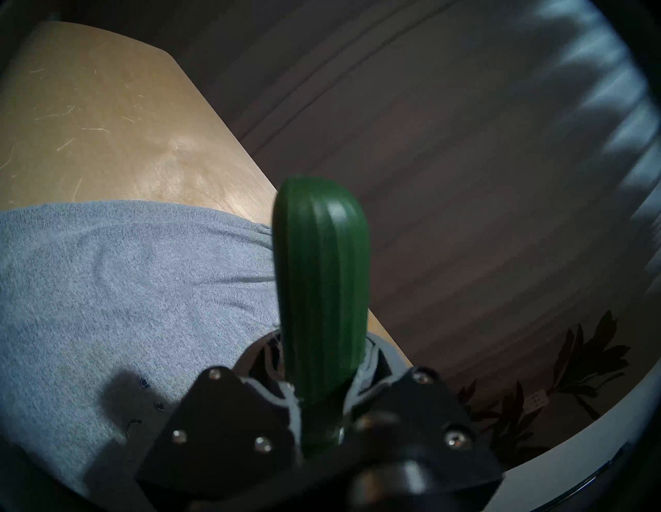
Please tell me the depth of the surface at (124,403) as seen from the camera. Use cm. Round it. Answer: 11 centimeters
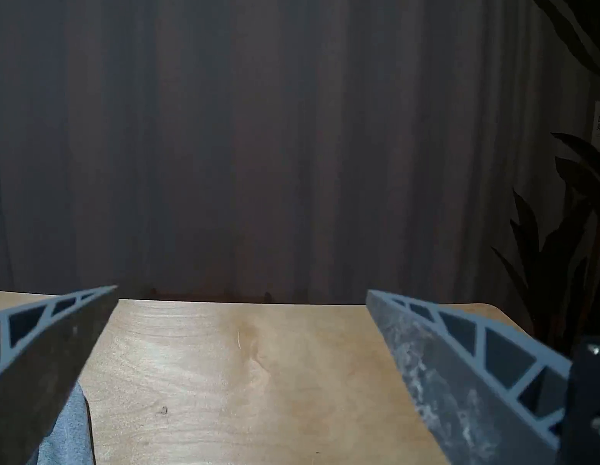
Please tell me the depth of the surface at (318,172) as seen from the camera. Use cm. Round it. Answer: 107 centimeters
